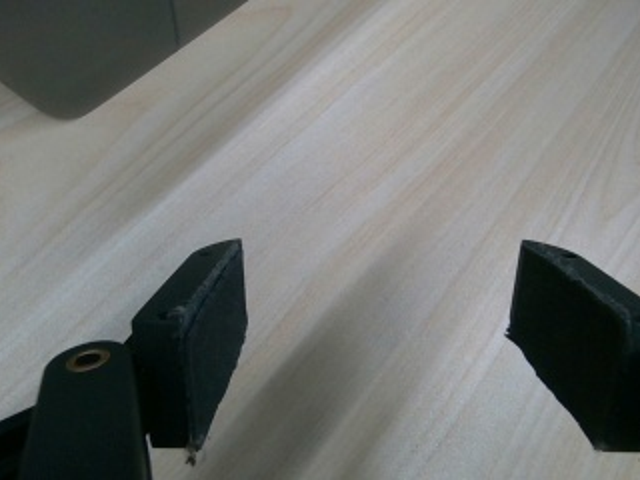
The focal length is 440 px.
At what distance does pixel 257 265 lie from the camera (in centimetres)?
15.5

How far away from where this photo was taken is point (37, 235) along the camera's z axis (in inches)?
5.85

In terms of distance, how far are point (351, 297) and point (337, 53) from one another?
0.111 meters

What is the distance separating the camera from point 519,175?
0.600 ft

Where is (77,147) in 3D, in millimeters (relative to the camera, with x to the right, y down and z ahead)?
(-88, -34, 161)

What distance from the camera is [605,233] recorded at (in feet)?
0.584

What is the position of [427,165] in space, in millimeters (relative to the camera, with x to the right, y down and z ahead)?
(45, -31, 179)

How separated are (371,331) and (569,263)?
8.0 centimetres

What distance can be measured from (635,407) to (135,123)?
0.173 meters

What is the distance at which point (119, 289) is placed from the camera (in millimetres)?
146

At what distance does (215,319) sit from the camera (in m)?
0.082

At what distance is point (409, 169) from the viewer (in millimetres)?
177

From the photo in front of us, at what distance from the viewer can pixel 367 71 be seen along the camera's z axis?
0.630 ft

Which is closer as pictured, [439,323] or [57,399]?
[57,399]

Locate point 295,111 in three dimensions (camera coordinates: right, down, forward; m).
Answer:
(-0.010, -0.053, 0.180)

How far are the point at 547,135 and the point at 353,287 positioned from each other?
0.387 ft

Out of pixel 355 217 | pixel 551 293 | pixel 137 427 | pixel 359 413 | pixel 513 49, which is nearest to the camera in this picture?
pixel 137 427

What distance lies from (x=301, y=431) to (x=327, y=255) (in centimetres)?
6.0

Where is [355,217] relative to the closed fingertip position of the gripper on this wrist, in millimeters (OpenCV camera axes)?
(-2, -16, 53)

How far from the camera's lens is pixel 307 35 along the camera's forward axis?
194 mm

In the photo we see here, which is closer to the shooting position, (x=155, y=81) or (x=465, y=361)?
(x=465, y=361)

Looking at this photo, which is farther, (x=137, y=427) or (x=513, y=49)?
(x=513, y=49)

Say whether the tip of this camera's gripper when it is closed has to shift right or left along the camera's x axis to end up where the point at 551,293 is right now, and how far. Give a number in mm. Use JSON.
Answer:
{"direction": "right", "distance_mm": 30}

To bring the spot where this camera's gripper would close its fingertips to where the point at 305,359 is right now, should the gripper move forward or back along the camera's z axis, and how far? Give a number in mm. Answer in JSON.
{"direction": "forward", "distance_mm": 33}

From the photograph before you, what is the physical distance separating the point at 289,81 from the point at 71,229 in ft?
0.332

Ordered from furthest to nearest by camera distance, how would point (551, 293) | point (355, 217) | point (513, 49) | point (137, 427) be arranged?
point (513, 49), point (355, 217), point (551, 293), point (137, 427)

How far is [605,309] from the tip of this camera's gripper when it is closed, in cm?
5.4
